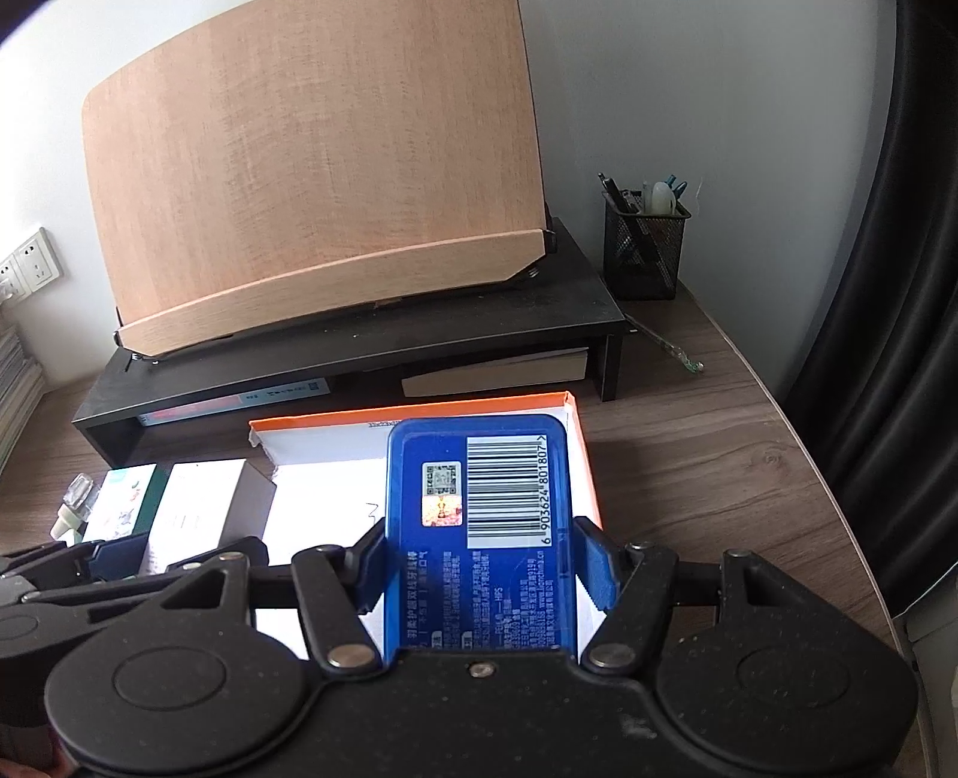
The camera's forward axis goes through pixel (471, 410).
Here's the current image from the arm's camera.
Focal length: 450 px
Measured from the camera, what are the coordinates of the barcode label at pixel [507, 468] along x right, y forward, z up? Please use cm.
(0.7, 12.4, -1.4)
